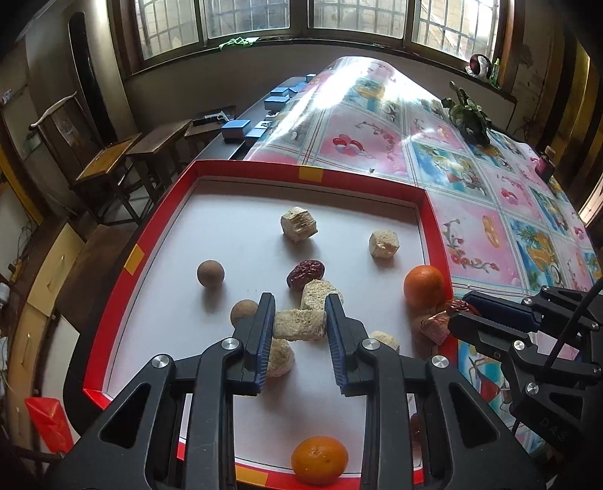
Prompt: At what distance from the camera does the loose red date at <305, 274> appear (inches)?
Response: Around 6.6 inches

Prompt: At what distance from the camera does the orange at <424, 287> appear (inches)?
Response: Around 5.9 inches

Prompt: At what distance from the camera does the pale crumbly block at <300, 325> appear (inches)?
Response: Around 4.2 inches

